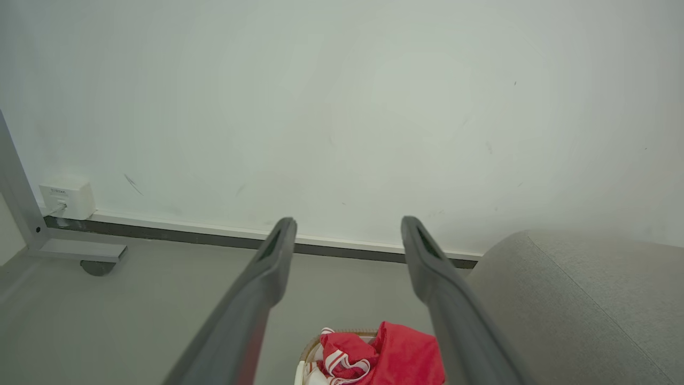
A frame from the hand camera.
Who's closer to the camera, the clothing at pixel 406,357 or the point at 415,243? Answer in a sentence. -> The closer one is the point at 415,243.
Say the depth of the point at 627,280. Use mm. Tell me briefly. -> Roughly 436 mm from the viewpoint.
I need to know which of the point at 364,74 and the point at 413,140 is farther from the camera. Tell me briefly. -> The point at 413,140.
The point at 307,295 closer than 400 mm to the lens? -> no
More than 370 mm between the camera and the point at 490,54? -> yes
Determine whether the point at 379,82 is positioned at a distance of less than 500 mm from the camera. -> no
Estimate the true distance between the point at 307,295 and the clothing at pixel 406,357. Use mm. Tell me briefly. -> Looks like 320 mm.
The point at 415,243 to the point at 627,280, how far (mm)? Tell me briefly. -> approx 606 mm
